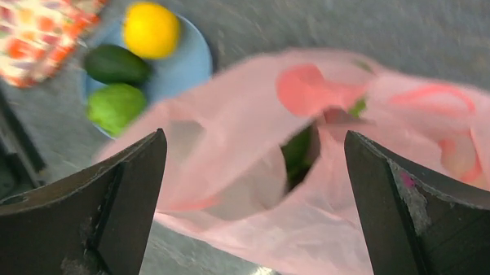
If paint floods the photo upward from the bottom, does the yellow lemon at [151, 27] stay clear of it longer than the green round fruit at [115, 104]?
[A] no
[B] yes
=> [B]
If a horizontal line swept down the image from its top edge, which would it touch first, the green round fruit at [115, 104] or the yellow lemon?
[A] the yellow lemon
[B] the green round fruit
=> [A]
If the wrist camera were remounted upside down, on which side of the gripper would the yellow lemon show up in its photos, right or left?
[A] left
[B] right
=> [B]
In a horizontally flipped, selfie-style version of this photo, is the yellow lemon on the right or left?
[A] left
[B] right
=> [B]
